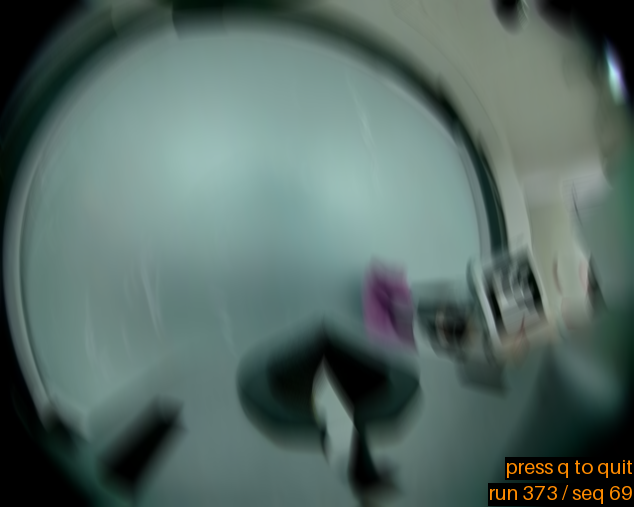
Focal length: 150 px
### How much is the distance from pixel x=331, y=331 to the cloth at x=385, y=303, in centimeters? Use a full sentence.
Between pixel x=331, y=331 and the cloth at x=385, y=303, the distance is 14.0 centimeters.

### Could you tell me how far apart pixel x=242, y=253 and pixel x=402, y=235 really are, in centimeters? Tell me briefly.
Pixel x=242, y=253 and pixel x=402, y=235 sit about 27.5 centimeters from each other.

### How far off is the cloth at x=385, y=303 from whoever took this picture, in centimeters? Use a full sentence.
In this image, the depth of the cloth at x=385, y=303 is roughly 20.2 centimeters.

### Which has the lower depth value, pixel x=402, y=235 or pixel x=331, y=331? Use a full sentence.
In this photo, of pixel x=402, y=235 and pixel x=331, y=331, the one closer to the camera is pixel x=331, y=331.

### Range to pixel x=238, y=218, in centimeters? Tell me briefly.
Pixel x=238, y=218 appears at a camera distance of 16.2 centimeters.

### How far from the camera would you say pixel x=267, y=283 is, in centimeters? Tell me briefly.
The distance from the camera to pixel x=267, y=283 is 17.1 centimeters.

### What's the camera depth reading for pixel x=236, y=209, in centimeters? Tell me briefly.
The image puts pixel x=236, y=209 at a depth of 16.2 centimeters.

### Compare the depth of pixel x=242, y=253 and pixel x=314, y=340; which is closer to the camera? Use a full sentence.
Of pixel x=242, y=253 and pixel x=314, y=340, the one in front from the camera's view is pixel x=314, y=340.

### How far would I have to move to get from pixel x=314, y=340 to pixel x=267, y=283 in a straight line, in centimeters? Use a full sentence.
The direct distance between pixel x=314, y=340 and pixel x=267, y=283 works out to 10.1 centimeters.

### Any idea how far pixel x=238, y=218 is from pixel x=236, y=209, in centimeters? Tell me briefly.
Pixel x=238, y=218 and pixel x=236, y=209 are 1.2 centimeters apart.

